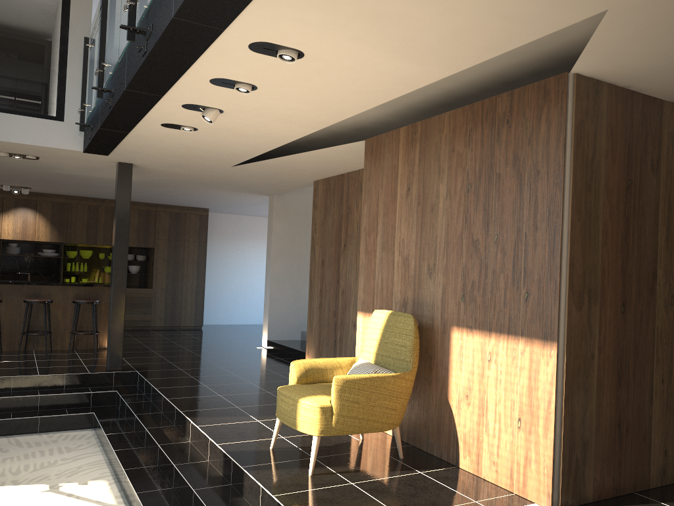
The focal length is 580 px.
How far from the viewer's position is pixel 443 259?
4554 mm

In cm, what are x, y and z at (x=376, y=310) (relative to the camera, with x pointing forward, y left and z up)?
(493, -34, -42)

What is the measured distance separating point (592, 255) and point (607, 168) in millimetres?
579

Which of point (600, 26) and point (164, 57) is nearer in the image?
point (600, 26)

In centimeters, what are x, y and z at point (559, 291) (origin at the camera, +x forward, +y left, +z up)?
(358, -137, -19)

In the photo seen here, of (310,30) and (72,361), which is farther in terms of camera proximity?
(72,361)

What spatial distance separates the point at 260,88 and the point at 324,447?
279cm

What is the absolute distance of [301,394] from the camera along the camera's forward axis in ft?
13.8

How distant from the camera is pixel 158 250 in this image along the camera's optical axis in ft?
41.3

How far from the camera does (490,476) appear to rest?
400 centimetres

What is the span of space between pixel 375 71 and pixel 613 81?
60.2 inches

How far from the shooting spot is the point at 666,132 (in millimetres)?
4077

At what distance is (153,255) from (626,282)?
1053 cm

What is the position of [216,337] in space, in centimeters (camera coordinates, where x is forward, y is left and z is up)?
(1161, 240, -151)

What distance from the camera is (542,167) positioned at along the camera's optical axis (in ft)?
12.3

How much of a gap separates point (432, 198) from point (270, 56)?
1794 millimetres

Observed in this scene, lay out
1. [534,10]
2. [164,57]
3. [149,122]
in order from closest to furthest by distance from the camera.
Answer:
[534,10] < [164,57] < [149,122]

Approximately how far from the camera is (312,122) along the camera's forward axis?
16.8ft

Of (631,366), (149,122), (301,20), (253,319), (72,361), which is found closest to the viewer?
(301,20)

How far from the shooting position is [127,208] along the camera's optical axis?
761cm

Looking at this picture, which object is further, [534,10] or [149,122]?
[149,122]

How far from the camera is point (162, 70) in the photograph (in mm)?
3883

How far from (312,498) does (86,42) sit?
5306 mm
